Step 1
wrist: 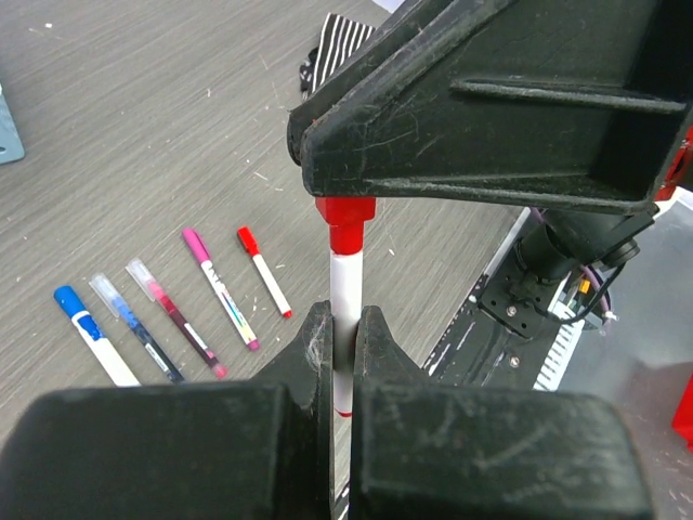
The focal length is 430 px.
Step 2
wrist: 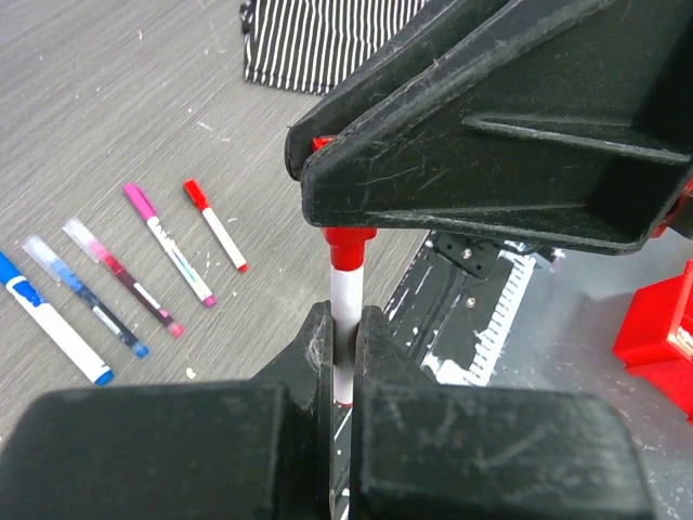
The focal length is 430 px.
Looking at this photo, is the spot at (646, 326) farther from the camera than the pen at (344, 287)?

Yes

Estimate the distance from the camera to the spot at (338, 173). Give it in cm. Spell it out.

Eight centimetres

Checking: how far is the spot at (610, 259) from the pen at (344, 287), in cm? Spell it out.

Fifty-four centimetres

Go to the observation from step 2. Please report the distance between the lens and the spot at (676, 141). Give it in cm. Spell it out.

Nine centimetres

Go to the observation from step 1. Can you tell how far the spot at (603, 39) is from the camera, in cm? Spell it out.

Nine centimetres

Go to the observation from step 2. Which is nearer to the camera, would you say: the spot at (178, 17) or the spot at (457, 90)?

The spot at (457, 90)

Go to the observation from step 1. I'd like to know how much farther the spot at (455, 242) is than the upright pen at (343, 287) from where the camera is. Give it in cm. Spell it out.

Thirty-eight centimetres

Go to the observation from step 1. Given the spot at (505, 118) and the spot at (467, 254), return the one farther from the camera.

The spot at (467, 254)

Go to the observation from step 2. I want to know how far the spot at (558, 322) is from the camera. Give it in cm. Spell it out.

Forty-eight centimetres

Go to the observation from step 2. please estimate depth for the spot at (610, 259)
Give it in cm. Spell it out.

Fifty-four centimetres

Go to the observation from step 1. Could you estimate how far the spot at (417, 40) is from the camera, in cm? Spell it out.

Nine centimetres

